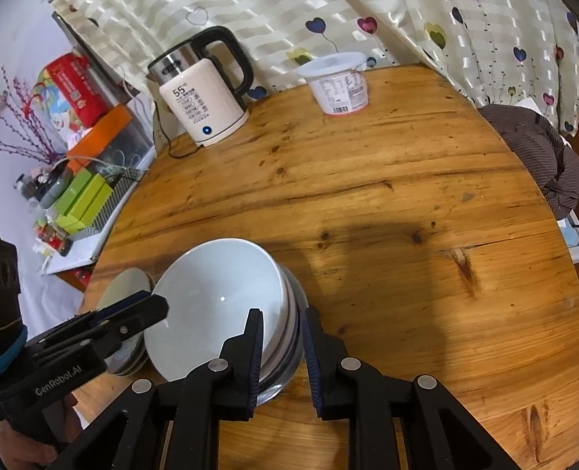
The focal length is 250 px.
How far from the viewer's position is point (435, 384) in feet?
0.194

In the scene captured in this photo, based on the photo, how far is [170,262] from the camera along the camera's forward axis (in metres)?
0.322

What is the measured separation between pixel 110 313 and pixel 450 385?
26.1cm

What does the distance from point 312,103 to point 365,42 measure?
25.6cm

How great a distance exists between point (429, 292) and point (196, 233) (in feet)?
0.965

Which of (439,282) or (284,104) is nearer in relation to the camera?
(439,282)

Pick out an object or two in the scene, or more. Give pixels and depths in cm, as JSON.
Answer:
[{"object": "plates", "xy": [125, 288], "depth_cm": 28.8}]

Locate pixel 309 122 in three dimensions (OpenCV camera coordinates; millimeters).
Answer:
(36, -195, 403)

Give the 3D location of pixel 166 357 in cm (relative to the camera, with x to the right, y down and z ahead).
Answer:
(-8.1, 8.0, 13.8)

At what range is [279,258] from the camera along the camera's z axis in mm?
254

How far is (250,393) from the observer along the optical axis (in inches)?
2.59

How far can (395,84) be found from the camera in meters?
0.400

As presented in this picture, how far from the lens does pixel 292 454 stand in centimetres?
13.5

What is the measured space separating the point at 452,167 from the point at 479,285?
0.144 metres

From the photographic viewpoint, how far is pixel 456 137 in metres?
0.259

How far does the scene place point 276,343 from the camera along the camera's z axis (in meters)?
0.128

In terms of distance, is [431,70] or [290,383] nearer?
[290,383]

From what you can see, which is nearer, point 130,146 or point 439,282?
point 439,282
